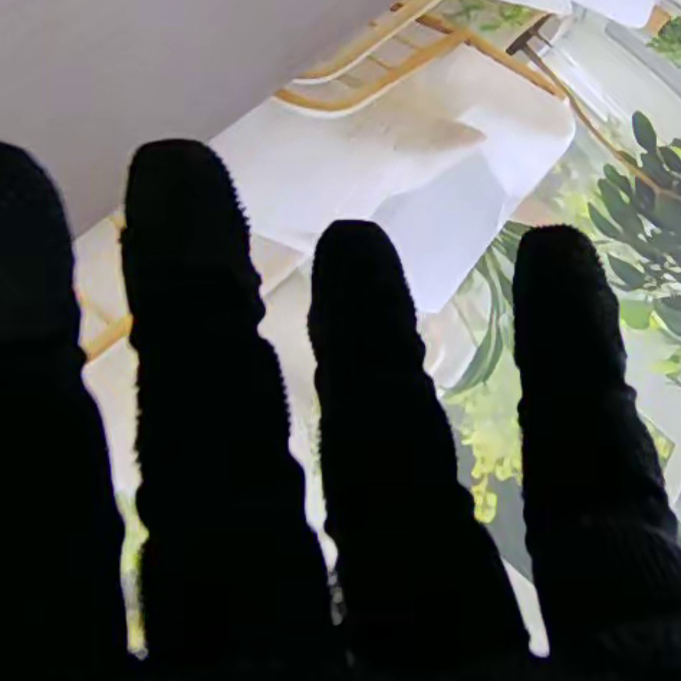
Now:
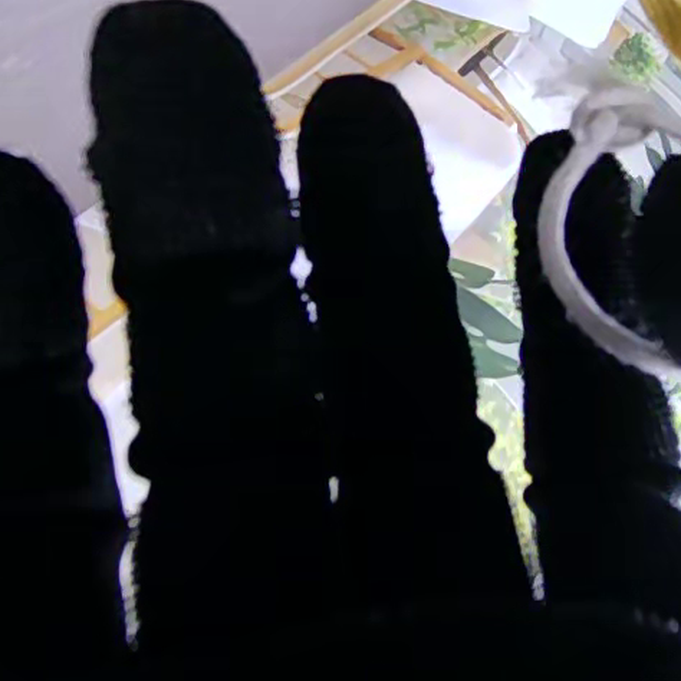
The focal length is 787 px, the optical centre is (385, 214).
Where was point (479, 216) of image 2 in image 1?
[539, 182]
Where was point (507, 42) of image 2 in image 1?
[552, 23]
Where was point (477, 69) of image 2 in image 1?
[525, 48]
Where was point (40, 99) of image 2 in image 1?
[120, 14]
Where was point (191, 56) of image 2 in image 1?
moved
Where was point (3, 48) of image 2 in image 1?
out of view
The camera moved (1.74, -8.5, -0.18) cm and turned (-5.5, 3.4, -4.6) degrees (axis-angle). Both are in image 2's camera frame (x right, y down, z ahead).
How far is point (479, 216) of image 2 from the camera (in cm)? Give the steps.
In image 1: (539, 182)
Lens distortion: small
With the camera's turn undone = (539, 182) rotated by (5.5, -3.4, 4.6) degrees = (497, 117)
Parallax in y = 117 - 216 = -99 px
Pixels from centre = 117 - 214 = -97 px
Depth = (focal length * move down - pixels from centre * move ahead) / parallax = (787 * (-8.5) - (-97) * (-0.18)) / (-99) = (-6689.5 - 17.46) / (-99) = -6706.96 / (-99) = 67.7 cm
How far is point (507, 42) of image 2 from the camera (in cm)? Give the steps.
In image 1: (552, 23)
Lens distortion: small
With the camera's turn undone = (552, 23) rotated by (5.5, -3.4, 4.6) degrees = (526, -44)
Parallax in y = -44 - 42 = -86 px
Pixels from centre = -44 - 214 = -258 px
Depth = (focal length * move down - pixels from centre * move ahead) / parallax = (787 * (-8.5) - (-258) * (-0.18)) / (-86) = (-6689.5 - 46.44) / (-86) = -6735.94 / (-86) = 78.3 cm
